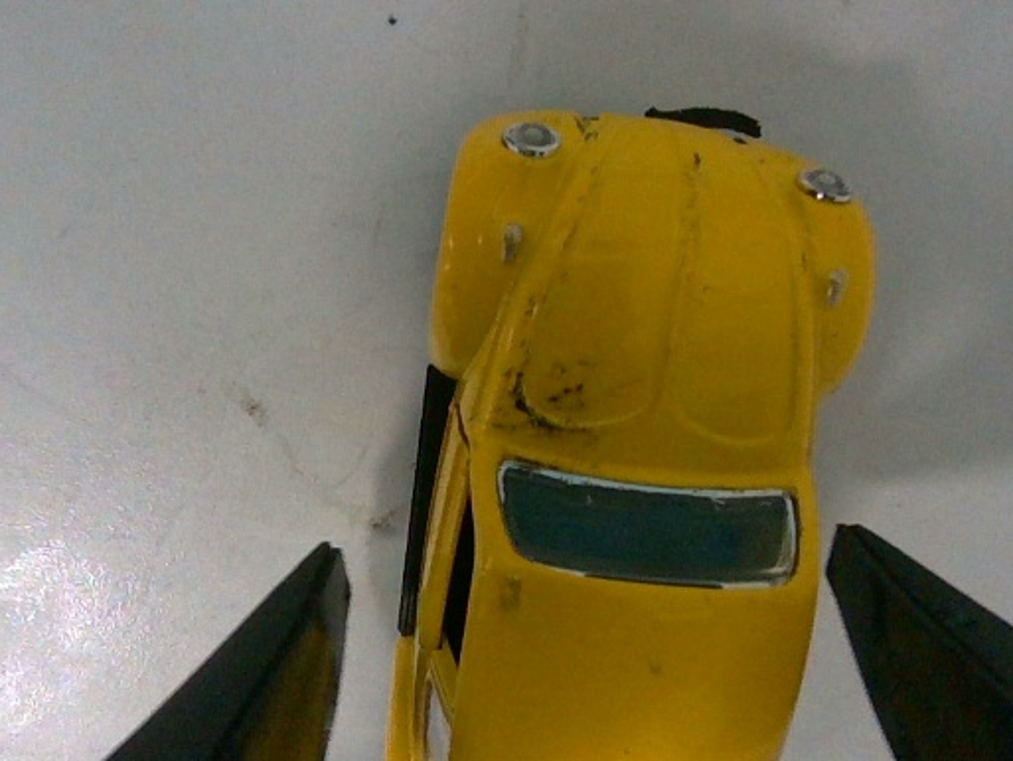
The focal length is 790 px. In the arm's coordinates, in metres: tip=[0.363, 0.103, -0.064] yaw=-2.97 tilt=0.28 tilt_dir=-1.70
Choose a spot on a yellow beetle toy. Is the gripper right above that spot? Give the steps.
Yellow beetle toy: at (640, 487)
Spot straight below the gripper: (552, 551)
Offset right in the image: about 0.006 m
Offset up in the image: about 0.015 m
Image right, in the arm's axes = (cos(yaw), sin(yaw)) = (cos(-2.97), sin(-2.97)) = (-0.985, -0.171)
Image up, in the arm's axes = (-sin(yaw), cos(yaw)) = (0.171, -0.985)
Move = offset right * image right + offset up * image up = 0.006 * (-0.985, -0.171) + 0.015 * (0.171, -0.985) = (-0.003, -0.016) m
Goal = tip + move = (0.363, 0.103) + (-0.003, -0.016) = (0.360, 0.087) m
Length of the move = sqrt((-0.003)^2 + (-0.016)^2) = 0.016 m
Lined up (within 0.02 m)? 0.016 < 0.02, so yes
